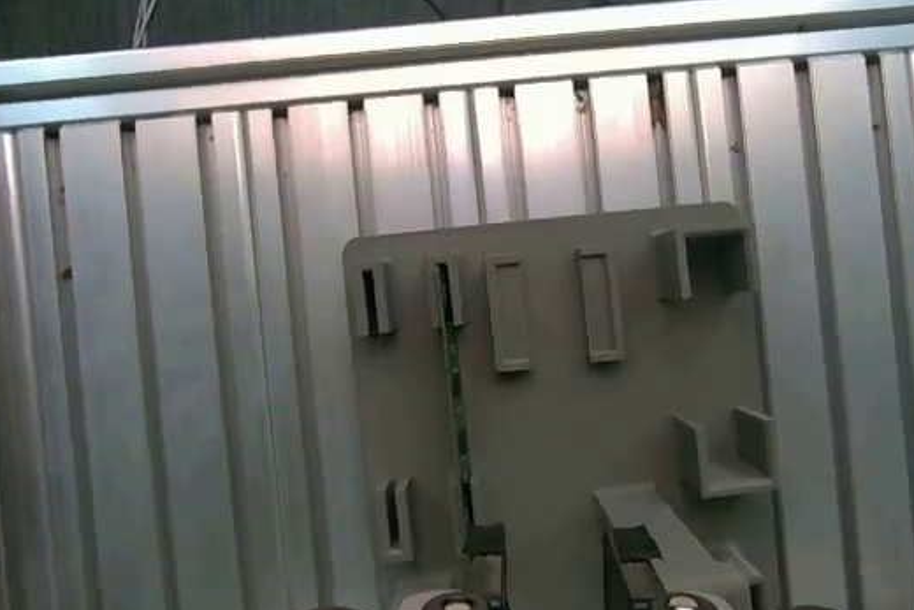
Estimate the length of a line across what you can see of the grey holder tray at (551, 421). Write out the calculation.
Actual span ≈ 20.5 cm
Edges: (365, 449), (760, 409)
Span in pixels = √((760 - 365)² + (449 - 409)²) = 397 px
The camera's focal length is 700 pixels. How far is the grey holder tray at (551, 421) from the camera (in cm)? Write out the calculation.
Distance from the camera = focal length · actual span / span in pixels = 700 · 20.5 / 397 = 36.1 cm
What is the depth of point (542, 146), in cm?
36.7
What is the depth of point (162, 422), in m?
0.359
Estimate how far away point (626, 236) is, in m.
0.360
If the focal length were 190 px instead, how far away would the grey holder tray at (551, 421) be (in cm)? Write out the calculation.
Distance from the camera = focal length · actual span / span in pixels = 190 · 20.5 / 397 = 9.8 cm
